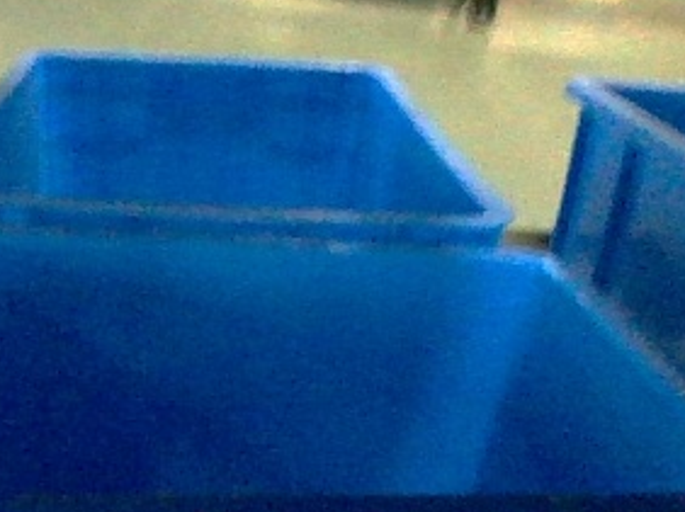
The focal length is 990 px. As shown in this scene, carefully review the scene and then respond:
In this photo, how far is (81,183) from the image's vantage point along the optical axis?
0.91 metres

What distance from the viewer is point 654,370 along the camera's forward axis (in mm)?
397

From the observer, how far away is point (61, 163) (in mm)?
899

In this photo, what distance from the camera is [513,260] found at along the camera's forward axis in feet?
1.63

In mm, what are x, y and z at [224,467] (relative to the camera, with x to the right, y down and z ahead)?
(-63, 113, 512)

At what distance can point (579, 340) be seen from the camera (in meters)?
0.45

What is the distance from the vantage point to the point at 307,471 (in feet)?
1.71

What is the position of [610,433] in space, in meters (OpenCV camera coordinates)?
(0.108, 0.073, 0.410)

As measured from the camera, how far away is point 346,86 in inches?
35.32

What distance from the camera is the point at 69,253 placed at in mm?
457

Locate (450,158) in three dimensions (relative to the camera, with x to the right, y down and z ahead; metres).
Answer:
(0.065, -0.058, 0.636)

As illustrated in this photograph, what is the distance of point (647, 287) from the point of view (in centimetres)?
77.9
